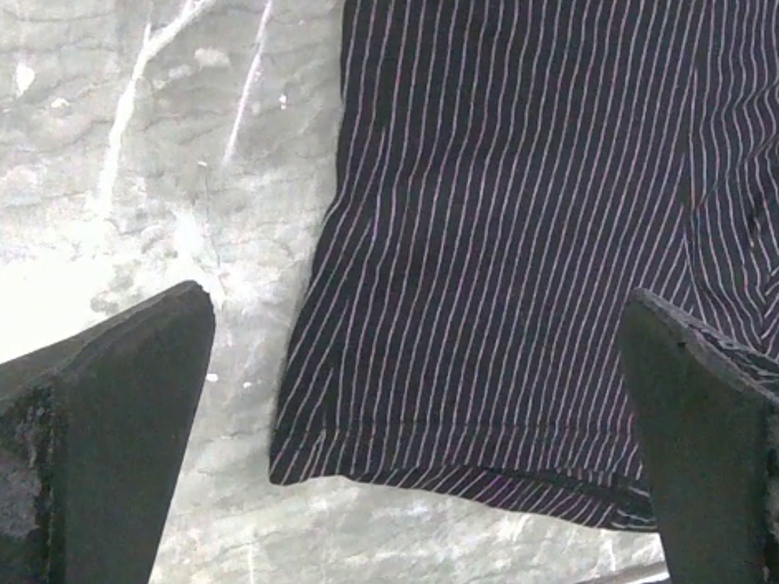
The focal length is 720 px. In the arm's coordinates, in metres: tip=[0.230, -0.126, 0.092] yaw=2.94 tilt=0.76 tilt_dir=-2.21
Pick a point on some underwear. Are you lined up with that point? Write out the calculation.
Underwear: at (693, 14)
Going straight down, the gripper lands at: (324, 216)
Error right in the image ~ 0.133 m
Error up in the image ~ 0.065 m
Image right, in the arm's axes = (cos(yaw), sin(yaw)) = (cos(2.94), sin(2.94)) = (-0.980, 0.200)
Image up, in the arm's axes = (-sin(yaw), cos(yaw)) = (-0.200, -0.980)
Move = error right * image right + error up * image up = 0.133 * (-0.980, 0.200) + 0.065 * (-0.200, -0.980) = (-0.143, -0.037) m
New position = tip + move = (0.230, -0.126) + (-0.143, -0.037) = (0.087, -0.163) m
Length of the move = sqrt((-0.143)**2 + (-0.037)**2) = 0.148 m
Lined up (within 0.02 m)? 0.148 >= 0.02, so no
